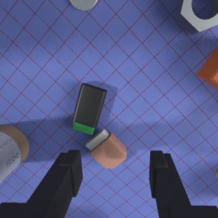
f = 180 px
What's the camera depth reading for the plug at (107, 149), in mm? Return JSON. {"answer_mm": 162}
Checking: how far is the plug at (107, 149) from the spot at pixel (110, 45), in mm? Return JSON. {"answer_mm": 90}
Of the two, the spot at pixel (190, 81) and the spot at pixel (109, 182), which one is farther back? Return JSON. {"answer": "spot at pixel (109, 182)"}
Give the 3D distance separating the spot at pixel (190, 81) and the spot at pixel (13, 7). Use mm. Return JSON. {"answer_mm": 154}
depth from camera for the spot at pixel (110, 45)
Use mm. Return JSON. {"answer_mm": 151}
